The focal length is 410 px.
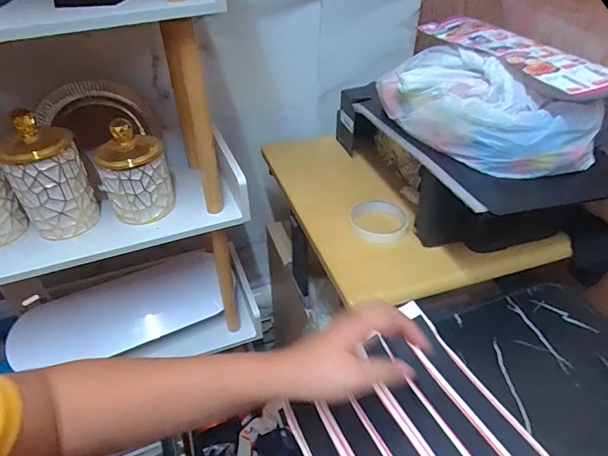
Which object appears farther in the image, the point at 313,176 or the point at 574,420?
the point at 313,176

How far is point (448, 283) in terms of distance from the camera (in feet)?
1.819

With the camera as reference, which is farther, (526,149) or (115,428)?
(526,149)

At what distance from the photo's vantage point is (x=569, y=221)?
0.653 m

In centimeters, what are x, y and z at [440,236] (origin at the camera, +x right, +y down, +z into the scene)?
(19.2, 1.2, 58.9)

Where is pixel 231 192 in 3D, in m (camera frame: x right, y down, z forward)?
(-0.116, -0.057, 0.637)

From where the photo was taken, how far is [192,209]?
67.5 cm

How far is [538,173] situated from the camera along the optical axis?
50.7 centimetres

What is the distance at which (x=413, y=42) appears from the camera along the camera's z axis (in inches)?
38.66

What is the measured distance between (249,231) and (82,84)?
21.65 inches

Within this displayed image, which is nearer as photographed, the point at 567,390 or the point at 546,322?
the point at 567,390

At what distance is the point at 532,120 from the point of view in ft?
1.637

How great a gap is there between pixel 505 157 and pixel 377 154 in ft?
1.121

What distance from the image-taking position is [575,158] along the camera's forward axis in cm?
50.8

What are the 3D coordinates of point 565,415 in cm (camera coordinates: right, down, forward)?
(27.3, 19.7, 44.8)

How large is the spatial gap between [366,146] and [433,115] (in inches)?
10.64

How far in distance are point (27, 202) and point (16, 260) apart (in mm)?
91

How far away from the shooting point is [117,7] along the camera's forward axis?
19.57 inches

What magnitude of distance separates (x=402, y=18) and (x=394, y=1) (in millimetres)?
44

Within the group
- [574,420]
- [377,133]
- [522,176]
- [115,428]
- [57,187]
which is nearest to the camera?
[115,428]

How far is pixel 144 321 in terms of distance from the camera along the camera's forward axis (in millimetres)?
962

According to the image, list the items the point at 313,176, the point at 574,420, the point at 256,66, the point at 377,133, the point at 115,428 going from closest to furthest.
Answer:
the point at 115,428 → the point at 574,420 → the point at 313,176 → the point at 377,133 → the point at 256,66

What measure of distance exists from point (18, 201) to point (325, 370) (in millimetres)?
559
